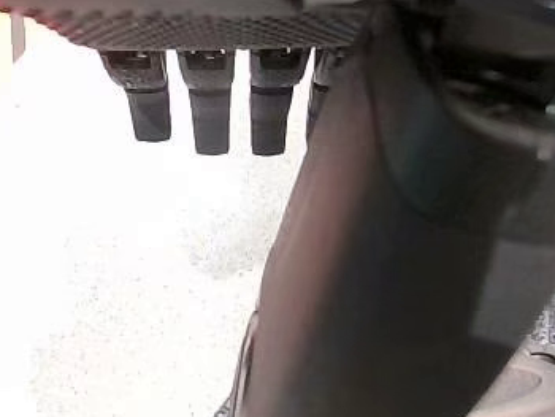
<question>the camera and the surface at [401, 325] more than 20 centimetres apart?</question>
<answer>No</answer>
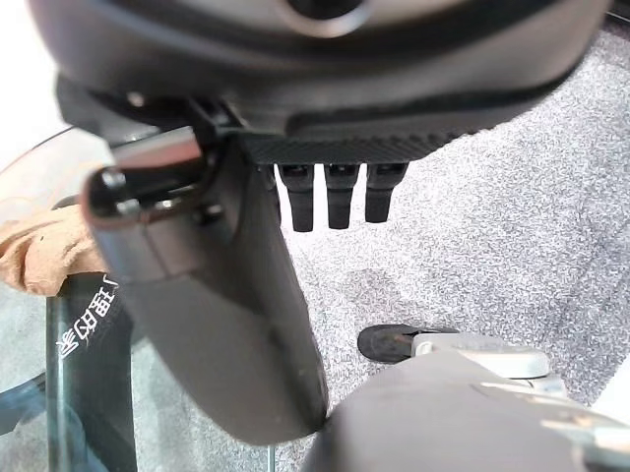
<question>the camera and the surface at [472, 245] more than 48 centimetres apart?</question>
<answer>Yes</answer>
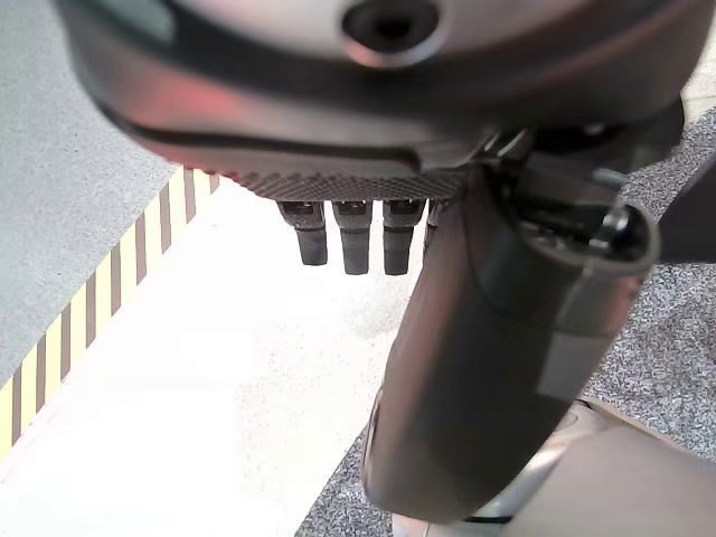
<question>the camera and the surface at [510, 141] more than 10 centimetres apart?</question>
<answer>No</answer>
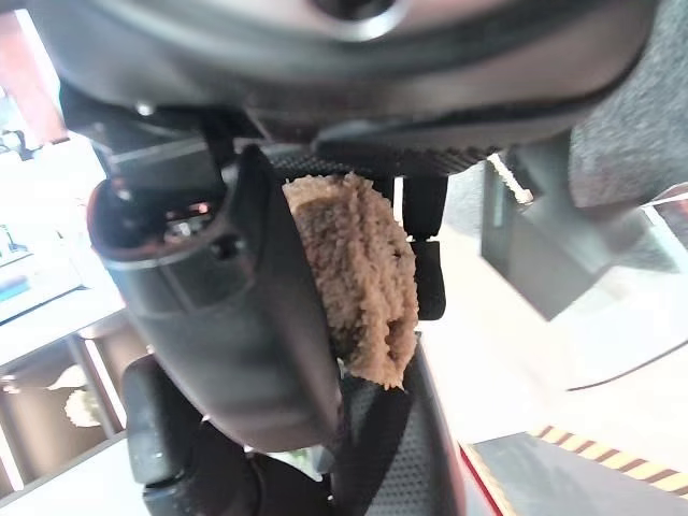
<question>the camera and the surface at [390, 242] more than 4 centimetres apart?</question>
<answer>Yes</answer>
